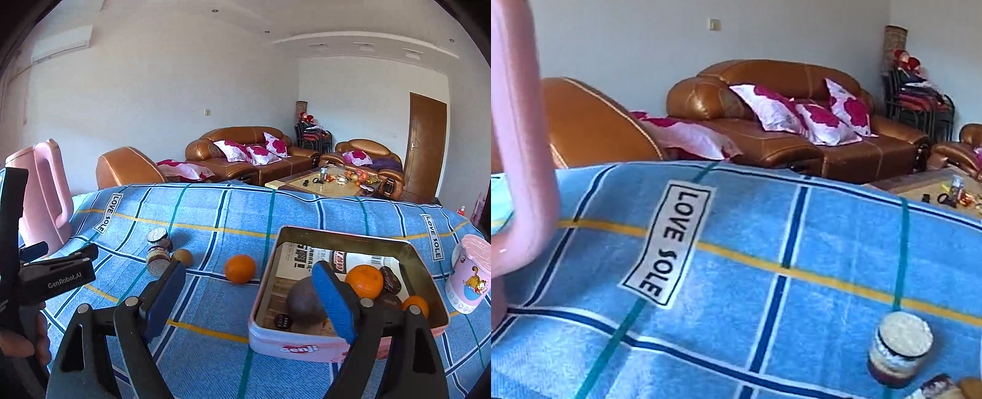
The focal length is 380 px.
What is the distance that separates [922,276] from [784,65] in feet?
8.981

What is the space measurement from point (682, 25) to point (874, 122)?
5.939 feet

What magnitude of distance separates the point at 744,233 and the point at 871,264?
89mm

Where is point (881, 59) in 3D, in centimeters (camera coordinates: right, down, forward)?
(169.5, -168.7, 393.4)

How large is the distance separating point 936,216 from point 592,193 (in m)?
0.268

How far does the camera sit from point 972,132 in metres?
3.151

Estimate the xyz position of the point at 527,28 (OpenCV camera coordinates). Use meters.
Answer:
(-0.088, -0.085, 0.140)

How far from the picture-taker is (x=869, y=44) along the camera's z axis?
3.708 metres

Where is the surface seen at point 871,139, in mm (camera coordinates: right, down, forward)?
(1030, -491, 2723)

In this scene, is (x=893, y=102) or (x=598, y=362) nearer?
(x=598, y=362)

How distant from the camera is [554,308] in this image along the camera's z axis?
20.5 cm

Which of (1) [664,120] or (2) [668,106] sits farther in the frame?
(2) [668,106]

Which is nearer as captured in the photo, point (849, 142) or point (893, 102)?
point (849, 142)

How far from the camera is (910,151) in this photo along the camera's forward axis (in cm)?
286.1

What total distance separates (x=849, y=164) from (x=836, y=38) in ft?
5.815

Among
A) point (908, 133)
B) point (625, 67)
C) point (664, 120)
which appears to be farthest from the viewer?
point (908, 133)

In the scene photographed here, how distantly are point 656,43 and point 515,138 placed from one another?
2337 mm

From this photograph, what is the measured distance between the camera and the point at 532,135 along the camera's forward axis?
15.4 centimetres

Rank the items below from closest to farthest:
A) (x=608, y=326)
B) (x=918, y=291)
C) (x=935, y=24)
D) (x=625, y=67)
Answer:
1. (x=608, y=326)
2. (x=918, y=291)
3. (x=625, y=67)
4. (x=935, y=24)

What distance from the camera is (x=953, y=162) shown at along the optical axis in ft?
9.423

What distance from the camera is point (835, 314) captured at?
0.221 m

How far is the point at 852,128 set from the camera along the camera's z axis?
2779mm

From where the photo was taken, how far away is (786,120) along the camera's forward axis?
213.3cm
